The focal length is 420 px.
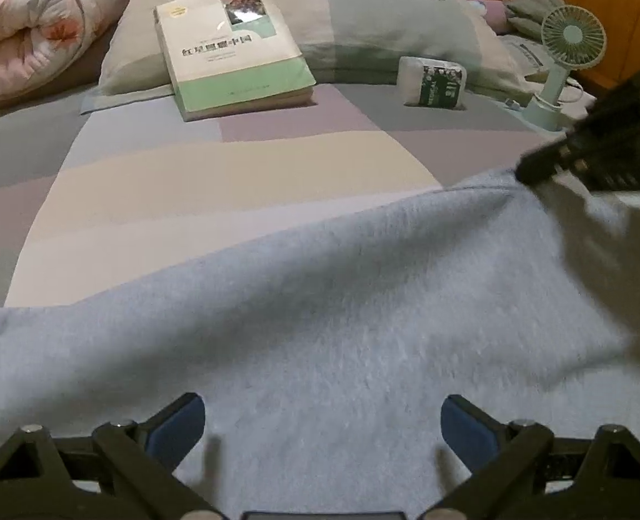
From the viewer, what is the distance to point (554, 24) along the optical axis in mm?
478

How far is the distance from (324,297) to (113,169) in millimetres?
276

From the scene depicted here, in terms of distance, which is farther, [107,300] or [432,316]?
[432,316]

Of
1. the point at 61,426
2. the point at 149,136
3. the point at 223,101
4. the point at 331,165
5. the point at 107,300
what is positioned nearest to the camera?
the point at 61,426

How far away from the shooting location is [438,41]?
564 millimetres

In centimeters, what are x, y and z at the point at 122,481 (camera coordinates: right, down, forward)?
(-4.0, 4.3, 6.8)

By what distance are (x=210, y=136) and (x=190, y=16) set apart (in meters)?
0.246

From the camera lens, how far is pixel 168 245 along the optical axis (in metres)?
0.267

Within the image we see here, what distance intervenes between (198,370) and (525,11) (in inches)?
42.28

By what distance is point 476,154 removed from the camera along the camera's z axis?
1.358 ft

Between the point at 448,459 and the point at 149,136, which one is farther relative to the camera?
the point at 149,136

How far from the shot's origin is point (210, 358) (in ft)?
0.575

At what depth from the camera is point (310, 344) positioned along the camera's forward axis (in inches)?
7.27

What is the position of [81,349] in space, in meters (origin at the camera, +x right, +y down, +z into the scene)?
(-0.099, 0.035, 0.149)

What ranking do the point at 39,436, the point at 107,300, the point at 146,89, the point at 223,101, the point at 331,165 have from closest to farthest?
the point at 39,436 < the point at 107,300 < the point at 331,165 < the point at 223,101 < the point at 146,89

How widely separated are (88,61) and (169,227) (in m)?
0.557

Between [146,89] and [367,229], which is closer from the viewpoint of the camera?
[367,229]

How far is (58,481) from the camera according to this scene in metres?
0.059

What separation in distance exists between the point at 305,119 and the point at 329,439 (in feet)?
1.234

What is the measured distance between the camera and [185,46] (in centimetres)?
47.9

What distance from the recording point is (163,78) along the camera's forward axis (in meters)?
0.521

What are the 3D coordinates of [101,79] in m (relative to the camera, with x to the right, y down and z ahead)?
(-0.340, -0.292, 0.543)

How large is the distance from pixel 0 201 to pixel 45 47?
38.4cm
